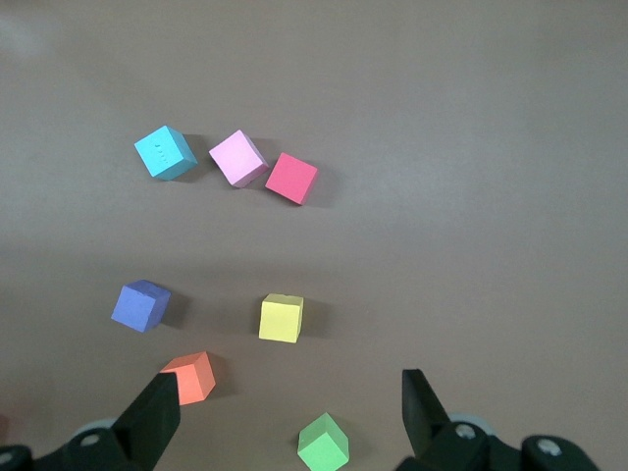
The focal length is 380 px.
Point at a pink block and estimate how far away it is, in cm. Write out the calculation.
Location: (236, 154)
Edge pixels: (225, 140), (253, 179)
Span in pixels = sqrt((253 - 225)**2 + (179 - 140)**2) = 48 px
Actual span ~ 7.2 cm
Depth = focal length * actual span / span in pixels = 380 * 7.2 / 48 = 57.0 cm
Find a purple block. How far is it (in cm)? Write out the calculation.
Location: (142, 301)
Edge pixels: (131, 326), (151, 283)
Span in pixels = sqrt((151 - 131)**2 + (326 - 283)**2) = 47 px
Actual span ~ 7.7 cm
Depth = focal length * actual span / span in pixels = 380 * 7.7 / 47 = 62.3 cm
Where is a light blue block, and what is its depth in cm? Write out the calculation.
Location: (164, 151)
Edge pixels: (153, 132), (179, 175)
Span in pixels = sqrt((179 - 153)**2 + (175 - 132)**2) = 50 px
Actual span ~ 7.9 cm
Depth = focal length * actual span / span in pixels = 380 * 7.9 / 50 = 60.0 cm
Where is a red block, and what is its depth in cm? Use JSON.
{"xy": [192, 368], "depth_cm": 60.0}
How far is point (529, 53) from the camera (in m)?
0.590
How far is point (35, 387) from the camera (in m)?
0.684
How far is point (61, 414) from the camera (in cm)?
68.4
